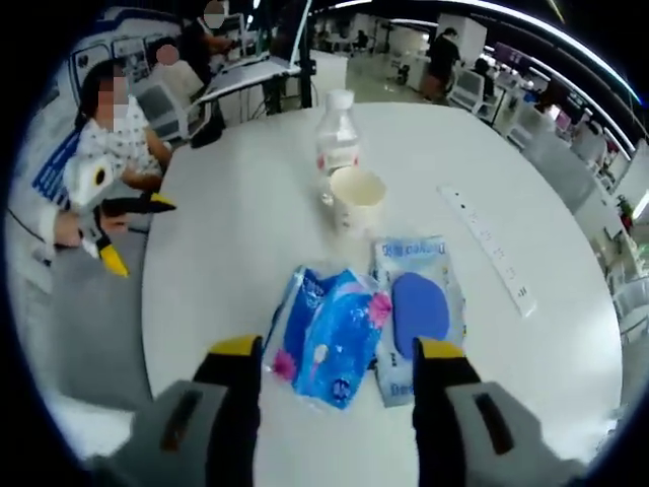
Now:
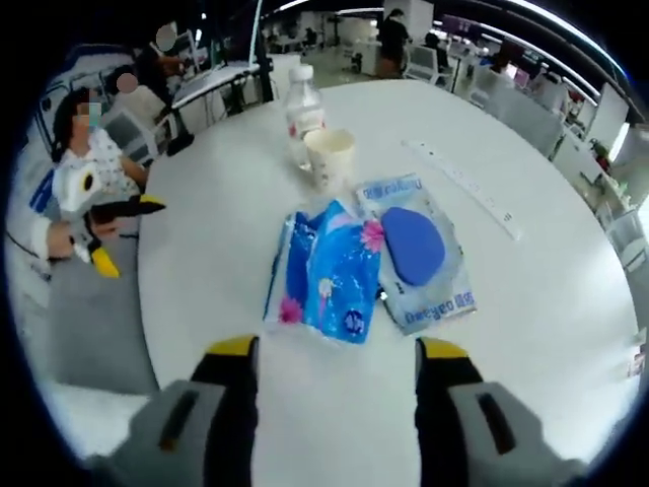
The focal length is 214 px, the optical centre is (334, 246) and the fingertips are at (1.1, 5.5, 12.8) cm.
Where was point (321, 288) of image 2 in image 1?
[317, 354]
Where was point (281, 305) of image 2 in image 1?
[276, 357]
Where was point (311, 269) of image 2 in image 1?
[310, 336]
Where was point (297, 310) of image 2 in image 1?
[290, 367]
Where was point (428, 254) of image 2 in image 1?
[431, 326]
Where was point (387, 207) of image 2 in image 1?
[403, 270]
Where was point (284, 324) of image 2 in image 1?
[276, 375]
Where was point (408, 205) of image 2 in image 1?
[425, 271]
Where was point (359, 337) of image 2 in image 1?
[343, 404]
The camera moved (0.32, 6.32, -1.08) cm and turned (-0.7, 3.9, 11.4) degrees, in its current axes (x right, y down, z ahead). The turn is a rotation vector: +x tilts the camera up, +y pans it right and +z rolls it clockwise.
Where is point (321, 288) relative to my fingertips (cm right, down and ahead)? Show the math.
Same point in image 1: (317, 354)
Lens distortion: too large to triangulate
Depth: about 19.5 cm
Right of the camera = (x - centre x) * depth / focal length = (321 - 334) * 19.5 / 214 = -1.2 cm
Down from the camera = (y - centre y) * depth / focal length = (288 - 246) * 19.5 / 214 = 3.8 cm
Offset = (right, down, depth) - fingertips = (-1.2, 3.8, 19.5) - (1.1, 5.5, 12.8) = (-2.3, -1.7, 6.7) cm
Would the fingertips close on that exact spot? no
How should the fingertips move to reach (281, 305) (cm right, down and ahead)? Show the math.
Same point in image 1: (276, 357)
Lens distortion: too large to triangulate
Depth: about 20.2 cm
Right of the camera: about -5.2 cm
Down from the camera: about 5.9 cm
Offset = (right, down, depth) - fingertips = (-5.2, 5.9, 20.2) - (1.1, 5.5, 12.8) = (-6.3, 0.4, 7.4) cm
Would the fingertips close on that exact spot? no
